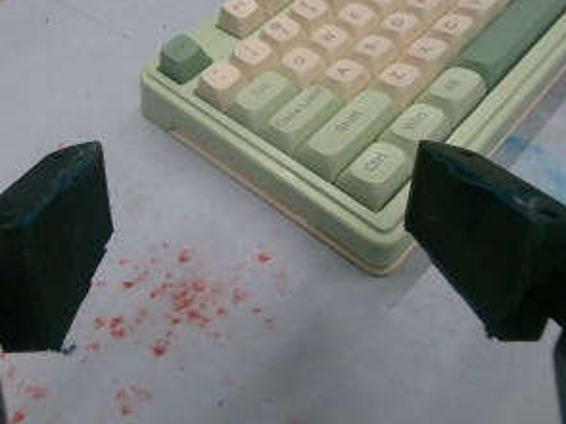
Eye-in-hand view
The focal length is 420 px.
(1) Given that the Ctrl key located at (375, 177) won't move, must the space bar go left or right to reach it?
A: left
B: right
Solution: A
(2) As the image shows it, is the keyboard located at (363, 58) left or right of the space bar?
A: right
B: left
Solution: B
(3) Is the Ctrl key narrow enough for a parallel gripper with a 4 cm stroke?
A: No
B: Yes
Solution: B
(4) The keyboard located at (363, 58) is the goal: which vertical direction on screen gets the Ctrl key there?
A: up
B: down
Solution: A
